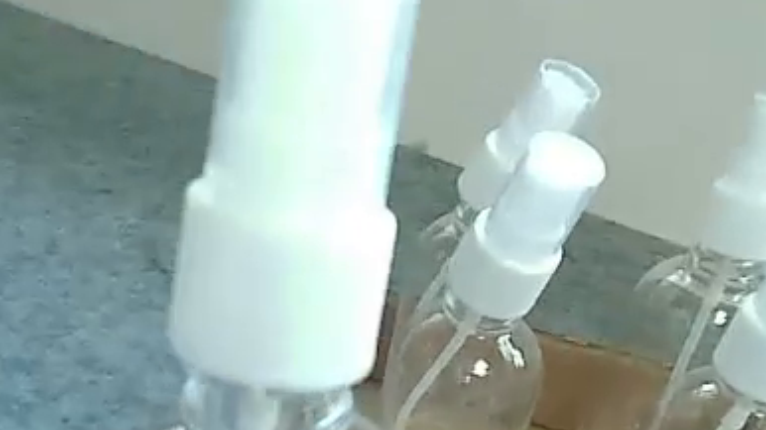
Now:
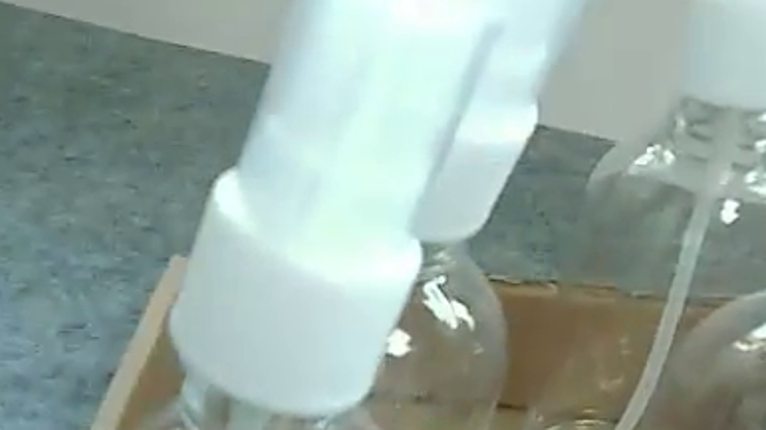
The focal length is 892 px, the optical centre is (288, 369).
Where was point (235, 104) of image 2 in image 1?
hidden
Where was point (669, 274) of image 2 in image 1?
[677, 351]
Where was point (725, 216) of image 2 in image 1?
[717, 320]
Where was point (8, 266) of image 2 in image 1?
hidden
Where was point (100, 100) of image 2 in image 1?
hidden
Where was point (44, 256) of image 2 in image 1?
hidden
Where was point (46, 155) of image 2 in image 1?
hidden
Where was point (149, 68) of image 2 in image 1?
hidden
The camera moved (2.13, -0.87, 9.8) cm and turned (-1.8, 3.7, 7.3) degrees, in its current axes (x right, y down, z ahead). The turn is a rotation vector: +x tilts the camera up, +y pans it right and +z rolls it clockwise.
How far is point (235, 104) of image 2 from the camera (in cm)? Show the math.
Same point in image 1: hidden, so can't triangulate
Estimated depth ≈ 38.8 cm
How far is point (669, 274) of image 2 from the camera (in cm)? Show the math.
Same point in image 1: (677, 351)
Lens distortion: small
With the camera's turn undone = (677, 351) rotated by (1.8, -3.7, -7.3) degrees = (604, 279)
Parallax in x = 604 - 669 = -65 px
Pixels from centre = 604 - 288 = 316 px
Depth = (focal length · move right - pixels from centre · move ahead) / parallax = (892 · 2.13 - 316 · 9.8) / (-65) = (1899.96 - 3096.8) / (-65) = -1196.84 / (-65) = 18.4 cm
